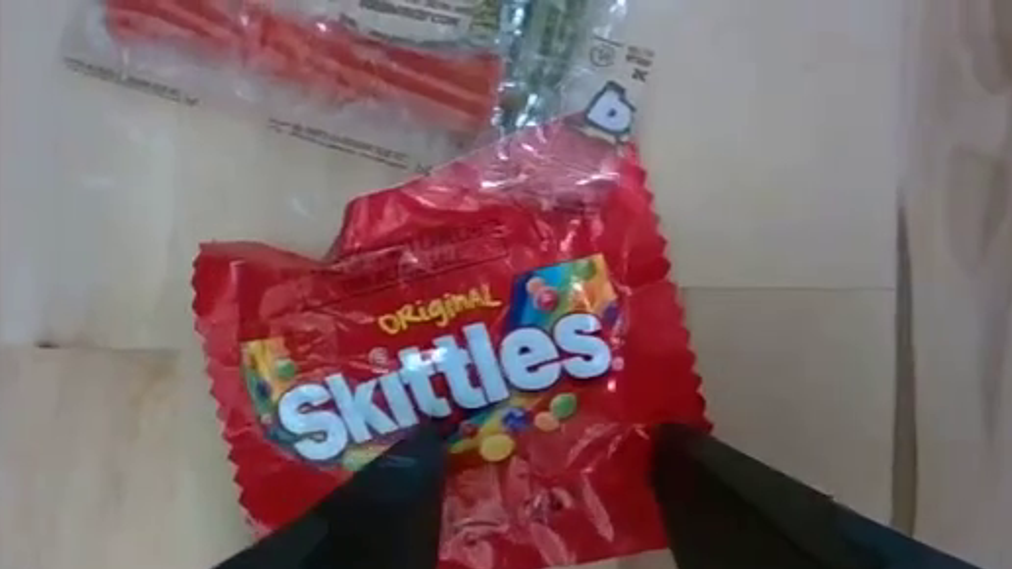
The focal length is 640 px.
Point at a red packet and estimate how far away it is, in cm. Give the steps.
Position in the image: (485, 316)
Edges: (224, 429), (681, 318)
Apparent size = √((681 - 224)² + (429 - 318)²) = 470 px
True size ≈ 7.1 cm
Depth = focal length × true size / apparent size = 640 × 7.1 / 470 = 9.7 cm
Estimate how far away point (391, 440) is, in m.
0.095
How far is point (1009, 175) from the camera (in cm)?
10.0
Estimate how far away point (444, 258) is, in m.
0.095
